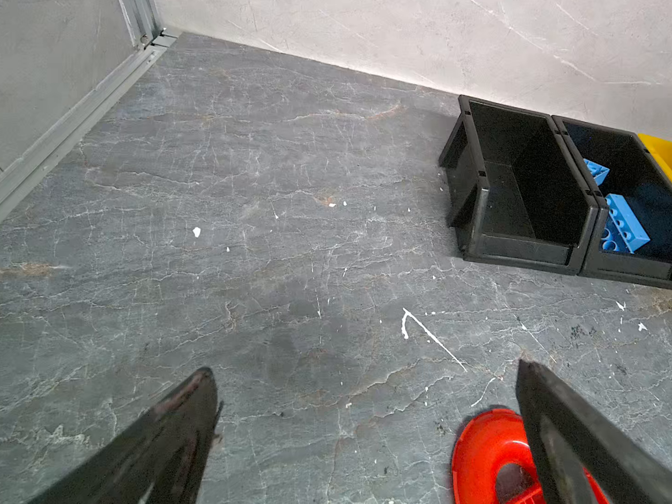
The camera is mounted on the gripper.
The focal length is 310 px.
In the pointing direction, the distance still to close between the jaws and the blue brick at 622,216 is twenty-six centimetres.
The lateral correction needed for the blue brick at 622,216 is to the right.
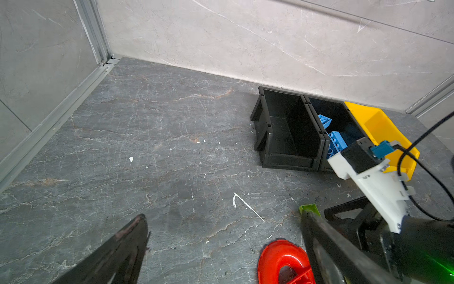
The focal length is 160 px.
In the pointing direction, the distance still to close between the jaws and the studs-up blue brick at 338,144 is twenty-seven centimetres.
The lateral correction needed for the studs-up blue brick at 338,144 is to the right.
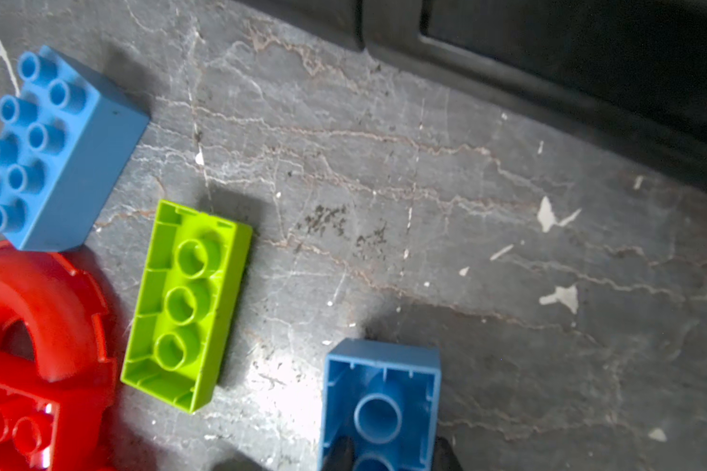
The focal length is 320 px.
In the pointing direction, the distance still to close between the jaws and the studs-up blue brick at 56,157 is six centimetres.
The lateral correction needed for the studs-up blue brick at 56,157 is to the left.
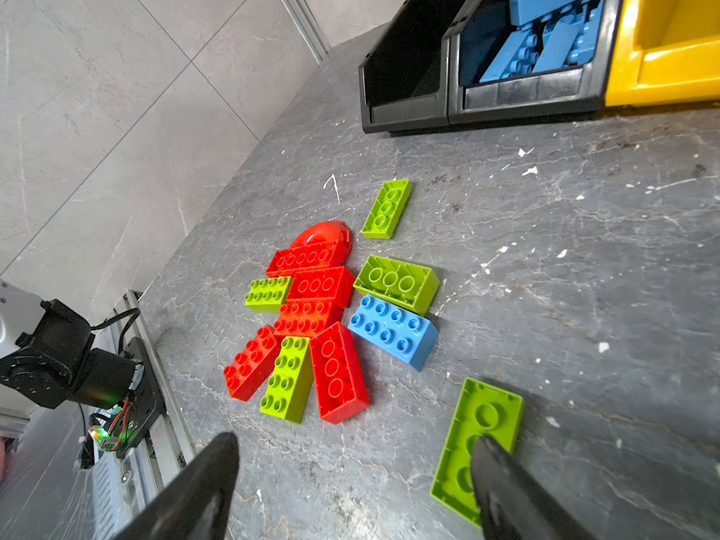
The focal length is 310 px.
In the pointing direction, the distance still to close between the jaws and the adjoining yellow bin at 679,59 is fifteen centimetres.
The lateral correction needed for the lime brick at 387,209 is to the right.
